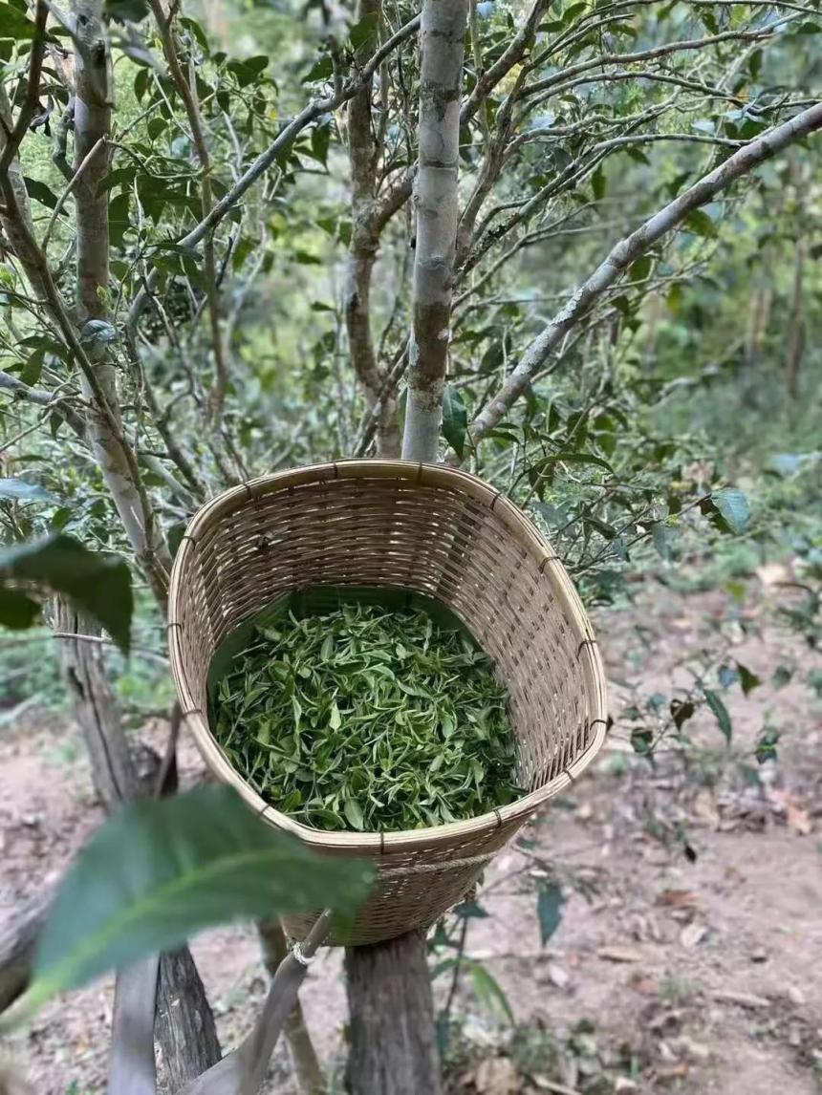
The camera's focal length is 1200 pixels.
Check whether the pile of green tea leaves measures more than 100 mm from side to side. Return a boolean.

true

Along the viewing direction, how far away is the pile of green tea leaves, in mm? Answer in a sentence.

The pile of green tea leaves sits about 926 mm away.

